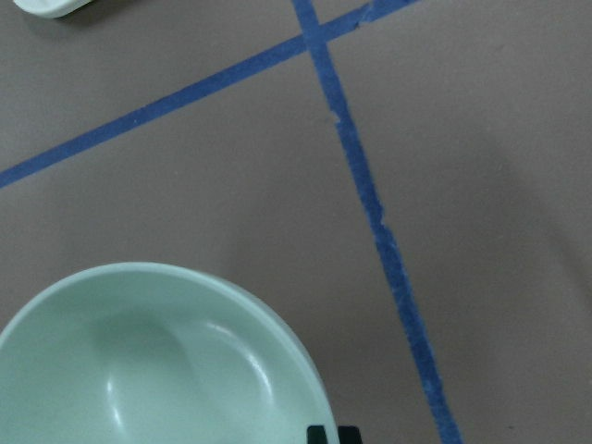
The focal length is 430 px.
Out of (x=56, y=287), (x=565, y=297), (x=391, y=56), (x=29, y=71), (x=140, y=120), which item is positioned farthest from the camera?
(x=29, y=71)

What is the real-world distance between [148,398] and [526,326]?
0.174 meters

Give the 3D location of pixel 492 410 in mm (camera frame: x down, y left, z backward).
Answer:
(88, -91, -198)

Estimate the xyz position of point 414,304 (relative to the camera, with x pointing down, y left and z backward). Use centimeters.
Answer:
(4.1, -5.7, -20.9)

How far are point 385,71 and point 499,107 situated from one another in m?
0.057

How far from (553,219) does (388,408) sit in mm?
118

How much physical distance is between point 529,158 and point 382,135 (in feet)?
0.224

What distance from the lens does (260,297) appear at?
9.03 inches

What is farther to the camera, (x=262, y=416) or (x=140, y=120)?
(x=140, y=120)

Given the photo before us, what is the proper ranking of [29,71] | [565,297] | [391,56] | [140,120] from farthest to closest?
[29,71] → [140,120] → [391,56] → [565,297]

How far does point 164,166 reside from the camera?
0.246 m

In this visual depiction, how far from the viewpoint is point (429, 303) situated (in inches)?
8.14

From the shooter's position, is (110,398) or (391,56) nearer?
(110,398)

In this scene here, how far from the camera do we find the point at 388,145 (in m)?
0.213

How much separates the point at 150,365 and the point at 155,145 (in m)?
0.124

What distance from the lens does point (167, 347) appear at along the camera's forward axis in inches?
7.45

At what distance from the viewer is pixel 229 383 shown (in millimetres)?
189

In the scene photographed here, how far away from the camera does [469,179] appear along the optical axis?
204 mm

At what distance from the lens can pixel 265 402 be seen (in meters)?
0.187

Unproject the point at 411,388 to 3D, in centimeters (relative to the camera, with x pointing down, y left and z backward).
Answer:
(8.1, -5.5, -20.8)

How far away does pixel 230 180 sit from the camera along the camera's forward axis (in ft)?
0.772

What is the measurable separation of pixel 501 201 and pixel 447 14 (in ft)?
0.309

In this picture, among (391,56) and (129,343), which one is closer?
(129,343)
